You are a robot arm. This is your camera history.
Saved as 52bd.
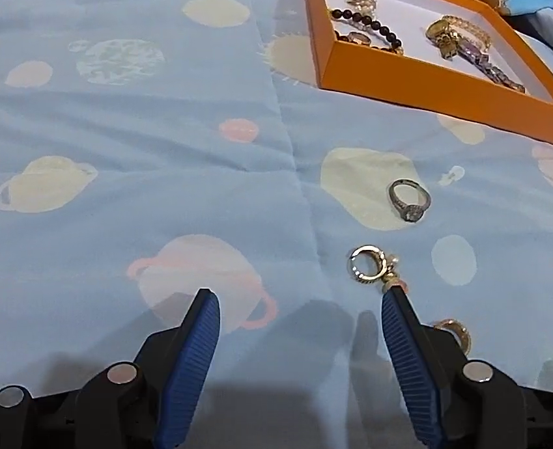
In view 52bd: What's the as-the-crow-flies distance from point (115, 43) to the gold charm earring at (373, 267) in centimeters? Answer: 19.7 centimetres
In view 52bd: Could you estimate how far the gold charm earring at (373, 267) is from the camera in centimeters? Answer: 15.7 centimetres
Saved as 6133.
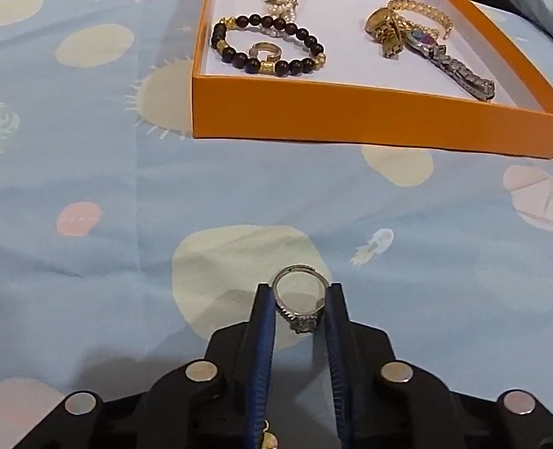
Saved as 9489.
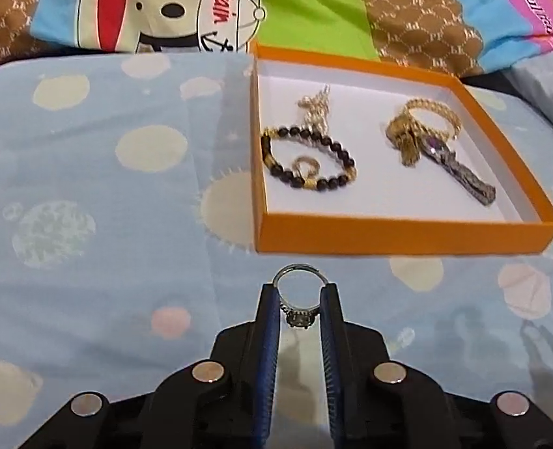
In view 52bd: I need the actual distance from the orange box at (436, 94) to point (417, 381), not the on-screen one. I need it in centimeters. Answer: 18.9 centimetres
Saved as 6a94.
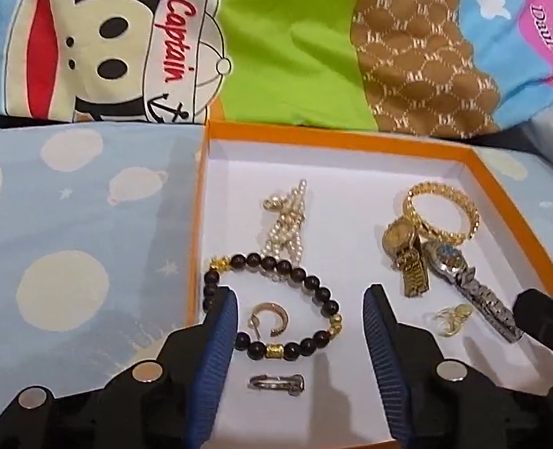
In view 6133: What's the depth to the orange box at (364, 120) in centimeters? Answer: 16.9 centimetres
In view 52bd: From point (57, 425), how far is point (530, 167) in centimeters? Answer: 27.1 centimetres
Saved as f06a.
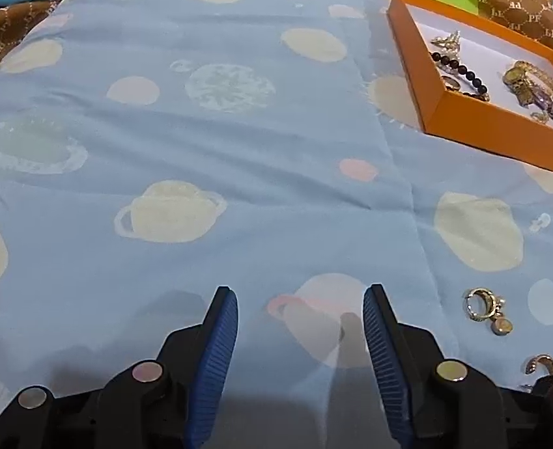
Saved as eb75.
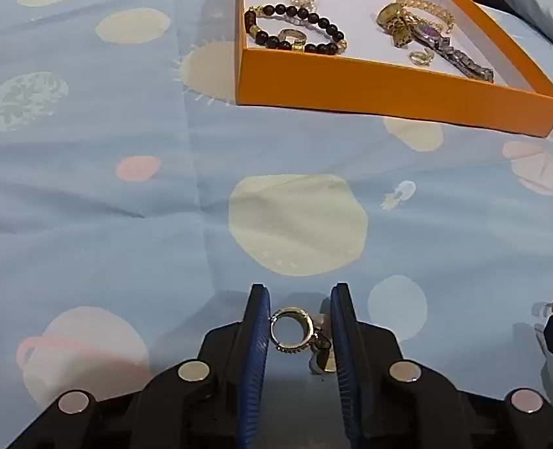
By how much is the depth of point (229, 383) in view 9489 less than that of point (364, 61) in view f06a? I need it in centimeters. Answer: 19.6 centimetres
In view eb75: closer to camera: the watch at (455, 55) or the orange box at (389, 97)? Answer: the orange box
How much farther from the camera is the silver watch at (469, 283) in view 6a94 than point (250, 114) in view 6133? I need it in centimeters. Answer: 5.7 centimetres
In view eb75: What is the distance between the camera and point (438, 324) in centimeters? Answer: 13.7 centimetres
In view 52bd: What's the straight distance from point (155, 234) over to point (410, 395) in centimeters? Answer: 10.5 centimetres
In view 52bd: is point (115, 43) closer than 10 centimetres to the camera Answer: no
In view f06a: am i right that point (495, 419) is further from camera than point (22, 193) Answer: no
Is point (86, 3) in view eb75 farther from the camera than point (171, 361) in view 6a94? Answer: yes
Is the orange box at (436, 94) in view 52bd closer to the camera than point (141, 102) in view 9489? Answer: yes
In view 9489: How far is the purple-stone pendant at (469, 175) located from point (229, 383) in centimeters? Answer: 27.1 centimetres
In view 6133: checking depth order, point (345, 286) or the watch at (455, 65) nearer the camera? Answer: point (345, 286)
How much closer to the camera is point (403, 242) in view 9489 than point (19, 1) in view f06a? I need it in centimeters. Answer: 13.4 centimetres
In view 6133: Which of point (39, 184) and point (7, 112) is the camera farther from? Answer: point (7, 112)
